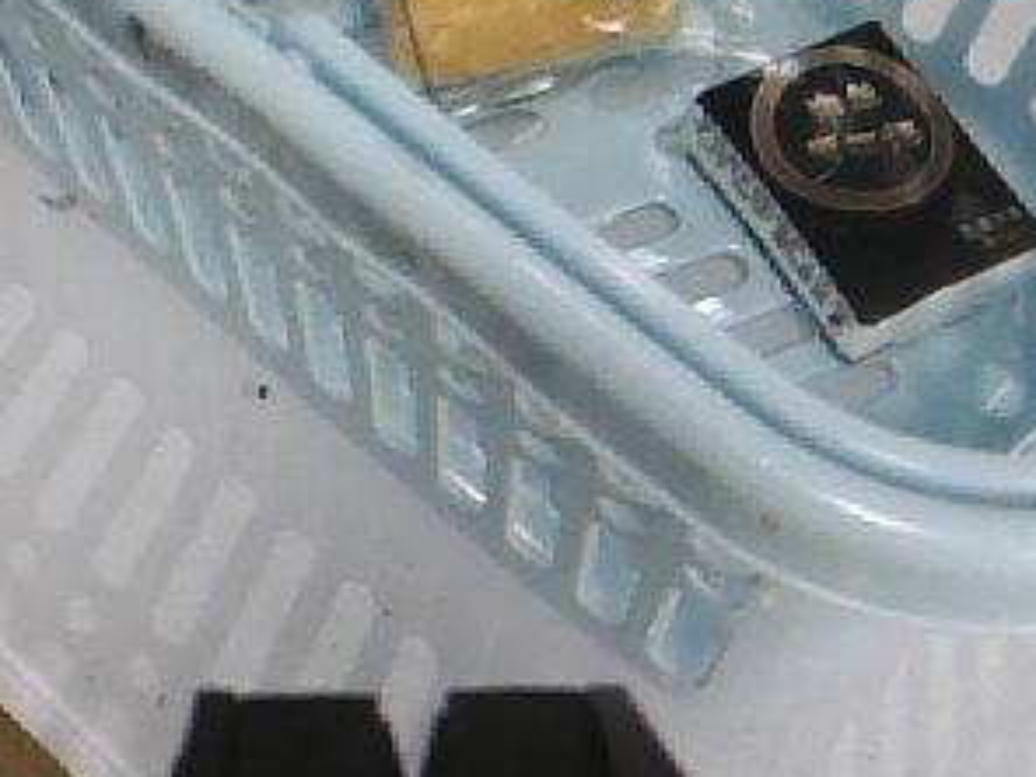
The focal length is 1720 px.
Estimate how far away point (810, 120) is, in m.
0.415
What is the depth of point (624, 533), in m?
0.308
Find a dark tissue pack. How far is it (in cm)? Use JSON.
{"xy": [831, 148], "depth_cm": 41.1}
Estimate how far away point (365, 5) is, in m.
0.426
